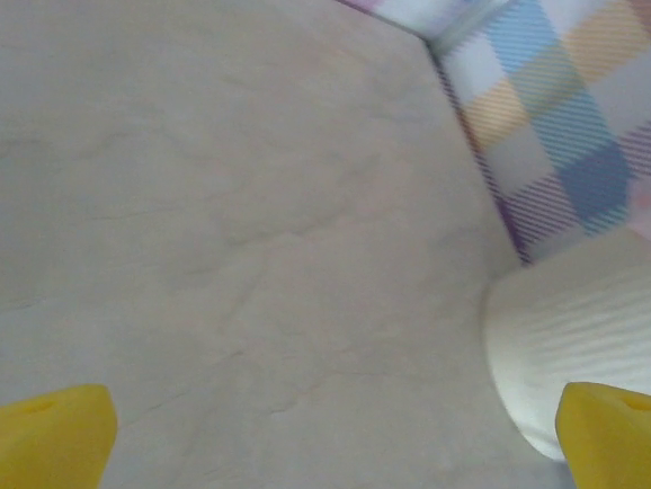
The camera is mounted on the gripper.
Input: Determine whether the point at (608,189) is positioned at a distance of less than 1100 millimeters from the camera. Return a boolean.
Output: True
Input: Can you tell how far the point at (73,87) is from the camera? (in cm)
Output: ~30.2 centimeters.
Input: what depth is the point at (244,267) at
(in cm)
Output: ~33.2 centimeters.
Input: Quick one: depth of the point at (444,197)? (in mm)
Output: ~565 millimeters.
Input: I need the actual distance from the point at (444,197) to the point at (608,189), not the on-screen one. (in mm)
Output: ~249 millimeters.
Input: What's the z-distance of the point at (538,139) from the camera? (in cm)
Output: ~67.2 centimeters.
